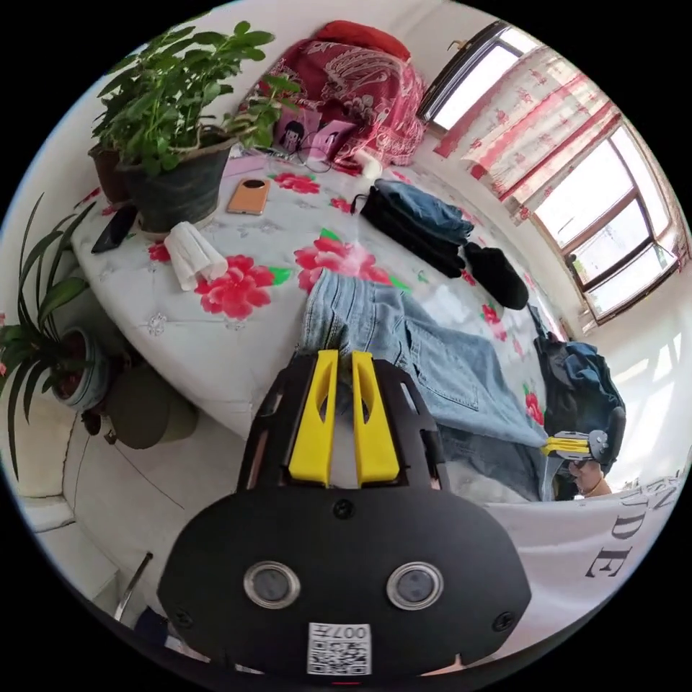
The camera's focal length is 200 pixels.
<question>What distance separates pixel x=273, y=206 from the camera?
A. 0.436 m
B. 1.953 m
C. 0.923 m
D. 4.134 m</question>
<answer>A</answer>
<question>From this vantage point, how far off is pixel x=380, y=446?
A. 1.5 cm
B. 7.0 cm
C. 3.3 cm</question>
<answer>B</answer>
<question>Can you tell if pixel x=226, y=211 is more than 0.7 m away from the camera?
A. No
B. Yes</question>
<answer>A</answer>
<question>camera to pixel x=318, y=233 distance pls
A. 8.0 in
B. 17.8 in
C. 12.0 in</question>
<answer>B</answer>
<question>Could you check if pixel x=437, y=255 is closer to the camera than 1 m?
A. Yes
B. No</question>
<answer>A</answer>
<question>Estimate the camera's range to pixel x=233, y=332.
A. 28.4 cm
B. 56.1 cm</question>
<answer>A</answer>
